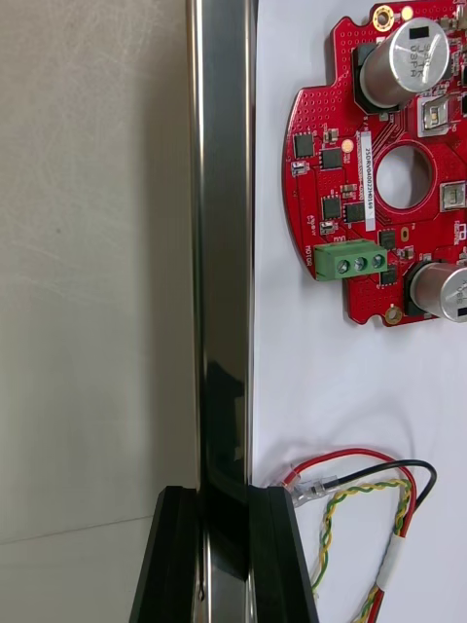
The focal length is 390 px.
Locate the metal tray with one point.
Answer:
(221,243)

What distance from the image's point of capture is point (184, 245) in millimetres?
130

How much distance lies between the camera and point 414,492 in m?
0.178

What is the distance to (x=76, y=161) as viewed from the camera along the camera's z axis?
117 millimetres

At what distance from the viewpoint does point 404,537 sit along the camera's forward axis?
0.596 feet

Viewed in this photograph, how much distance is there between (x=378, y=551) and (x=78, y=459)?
148 millimetres

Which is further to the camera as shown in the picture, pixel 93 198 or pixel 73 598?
pixel 73 598

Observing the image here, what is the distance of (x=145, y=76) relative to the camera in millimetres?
117

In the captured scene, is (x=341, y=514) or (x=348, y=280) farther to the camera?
(x=341, y=514)

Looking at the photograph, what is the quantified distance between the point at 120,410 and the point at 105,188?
76 mm

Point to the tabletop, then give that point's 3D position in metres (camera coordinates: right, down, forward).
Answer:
(97, 292), at (-0.042, -0.006, 0.126)

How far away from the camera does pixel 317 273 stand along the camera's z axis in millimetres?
141

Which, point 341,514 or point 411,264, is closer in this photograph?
point 411,264

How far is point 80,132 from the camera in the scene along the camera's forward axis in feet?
0.380

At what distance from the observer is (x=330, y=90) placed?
5.06 inches

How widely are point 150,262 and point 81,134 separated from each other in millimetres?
44

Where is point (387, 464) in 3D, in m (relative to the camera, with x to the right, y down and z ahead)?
(0.072, 0.068, 0.169)

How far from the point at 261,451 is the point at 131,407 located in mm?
56

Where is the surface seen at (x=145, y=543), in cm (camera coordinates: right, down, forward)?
(-3.2, 9.3, 15.2)
